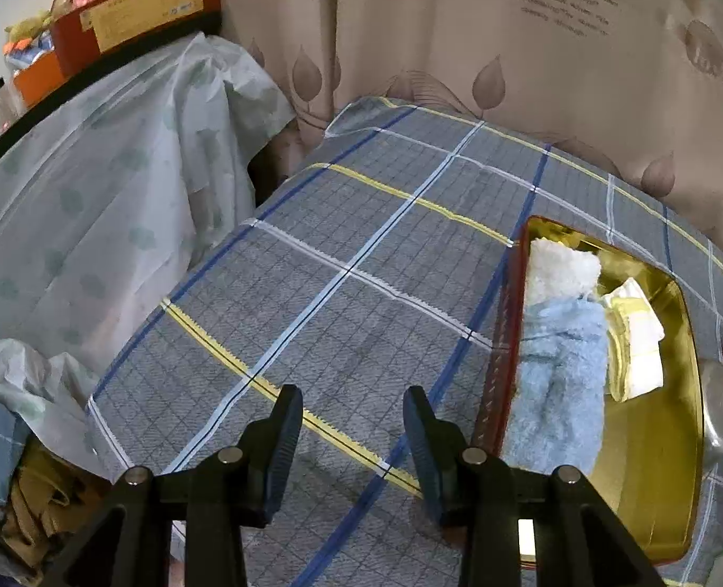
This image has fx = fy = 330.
Q1. Can you tell me whether the plastic sheet @ <93, 206> or the light blue towel @ <558, 380> is closer to the camera?
A1. The light blue towel.

Q2. How much larger is the depth of the point at <162, 123> than that of the white fluffy towel @ <561, 267>, in metres?
A2. 0.267 metres.

Q3. Say which is more distant from the camera: the point at <451, 164> or the point at <578, 221>.
A3. The point at <451, 164>.

Q4. Quick one: depth of the point at <372, 387>, in metres?
A4. 0.194 metres.

Q5. What's the length of the vector from the light blue towel @ <558, 380> to the plastic sheet @ <93, 206>, in metres?
A5. 0.690 metres.

Q6. From the camera, how far is the point at <182, 105>, in metres?
A6. 0.479 metres.

Q7. What is the distance between the camera and the point at <301, 461>, in metres?
A7. 0.166 metres.

Q8. Quick check: how far is the white fluffy towel @ <561, 267> from the point at <182, 105>, in metres?
A8. 0.659 metres.

